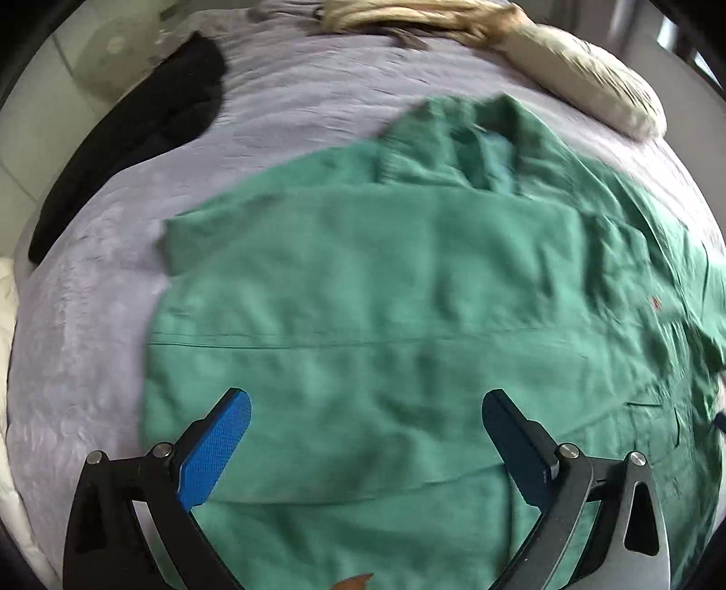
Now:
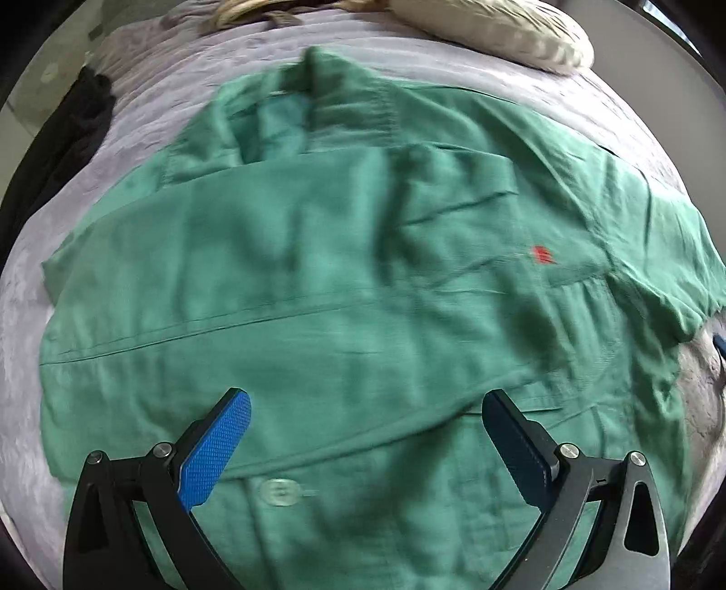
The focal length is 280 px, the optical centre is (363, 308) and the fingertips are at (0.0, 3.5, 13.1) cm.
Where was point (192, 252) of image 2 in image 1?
[448, 258]
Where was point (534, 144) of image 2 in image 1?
[649, 221]
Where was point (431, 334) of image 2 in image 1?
[615, 349]
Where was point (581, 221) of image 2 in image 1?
[671, 280]
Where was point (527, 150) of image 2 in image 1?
[645, 224]
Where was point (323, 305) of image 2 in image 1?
[569, 324]
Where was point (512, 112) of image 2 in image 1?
[637, 194]
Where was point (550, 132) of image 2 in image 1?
[657, 212]
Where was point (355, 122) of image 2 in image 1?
[550, 179]
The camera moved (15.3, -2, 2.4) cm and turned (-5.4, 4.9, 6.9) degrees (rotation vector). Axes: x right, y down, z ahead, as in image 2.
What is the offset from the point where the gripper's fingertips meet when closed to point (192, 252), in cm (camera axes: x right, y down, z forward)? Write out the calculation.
Same point in image 1: (448, 258)
Lens distortion: too large to triangulate
Depth ≈ 16.0 cm
Right of the camera ≈ -11.5 cm
Down from the camera ≈ -3.8 cm
From the fingertips = (right, down, depth) - fingertips = (-11.5, -3.8, 16.0) - (0.0, 3.5, 13.1) = (-11.5, -7.3, 2.9) cm
Between the fingers? no
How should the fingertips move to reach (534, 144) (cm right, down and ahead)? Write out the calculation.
Same point in image 1: (649, 221)
Lens distortion: too large to triangulate
Depth ≈ 16.4 cm
Right of the camera ≈ 13.7 cm
Down from the camera ≈ -13.1 cm
From the fingertips = (right, down, depth) - fingertips = (13.7, -13.1, 16.4) - (0.0, 3.5, 13.1) = (13.7, -16.6, 3.3) cm
Between the fingers? no
